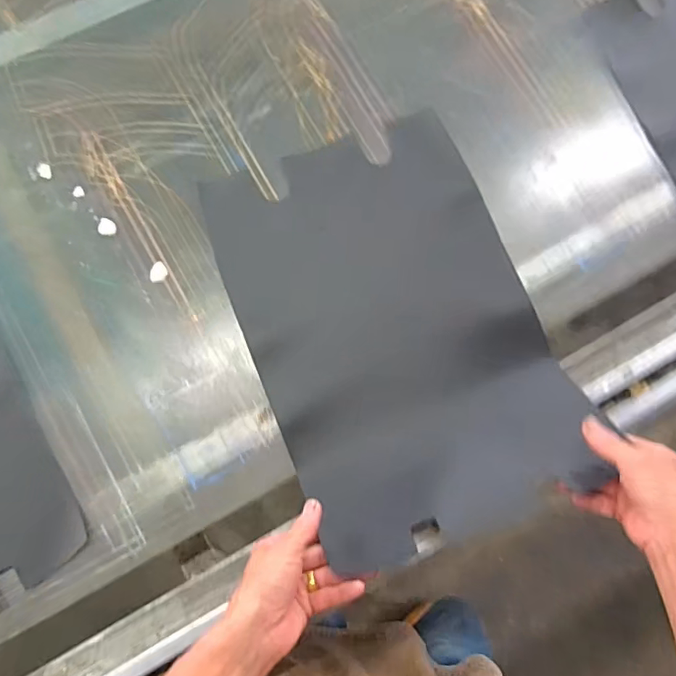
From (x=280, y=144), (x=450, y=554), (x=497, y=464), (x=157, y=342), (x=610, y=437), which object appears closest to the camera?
(x=610, y=437)

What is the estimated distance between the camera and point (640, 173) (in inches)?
24.03

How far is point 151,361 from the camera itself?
553mm

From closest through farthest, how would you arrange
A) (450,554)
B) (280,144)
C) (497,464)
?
1. (497,464)
2. (280,144)
3. (450,554)

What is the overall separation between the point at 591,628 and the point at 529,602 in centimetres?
13.7

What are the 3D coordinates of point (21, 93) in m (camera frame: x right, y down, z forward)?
(-0.357, -0.270, 0.619)

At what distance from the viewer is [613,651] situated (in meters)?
1.006

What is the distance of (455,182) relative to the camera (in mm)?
594

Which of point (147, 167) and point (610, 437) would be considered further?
point (147, 167)

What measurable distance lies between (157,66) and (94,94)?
0.080 m

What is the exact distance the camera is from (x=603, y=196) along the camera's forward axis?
1.987 feet

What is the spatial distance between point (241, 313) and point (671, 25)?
0.637 meters

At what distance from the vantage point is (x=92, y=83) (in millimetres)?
632

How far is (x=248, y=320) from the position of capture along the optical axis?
0.561 meters

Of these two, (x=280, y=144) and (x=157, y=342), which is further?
(x=280, y=144)

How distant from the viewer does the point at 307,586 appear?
1.384ft

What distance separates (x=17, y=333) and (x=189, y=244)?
0.678 feet

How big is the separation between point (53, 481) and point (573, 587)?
1.085 metres

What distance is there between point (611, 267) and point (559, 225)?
0.254ft

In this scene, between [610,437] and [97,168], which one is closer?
[610,437]

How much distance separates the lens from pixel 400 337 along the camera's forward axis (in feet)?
1.838

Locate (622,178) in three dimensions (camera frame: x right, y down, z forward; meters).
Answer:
(0.335, -0.183, 0.608)

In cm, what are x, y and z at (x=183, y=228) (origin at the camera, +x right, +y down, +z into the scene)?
(-17.2, -11.8, 58.9)
